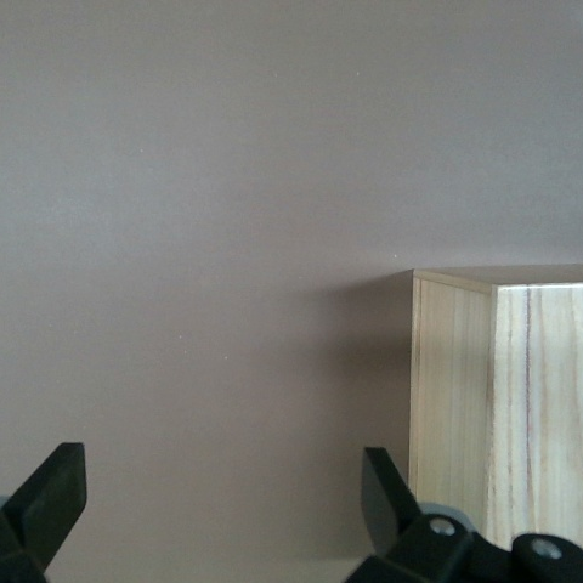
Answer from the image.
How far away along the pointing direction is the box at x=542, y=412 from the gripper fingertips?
around 25.5 centimeters
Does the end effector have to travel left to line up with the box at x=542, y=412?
nope
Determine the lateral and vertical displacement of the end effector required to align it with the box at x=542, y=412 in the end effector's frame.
27.2 centimeters to the right, 6.5 centimeters down
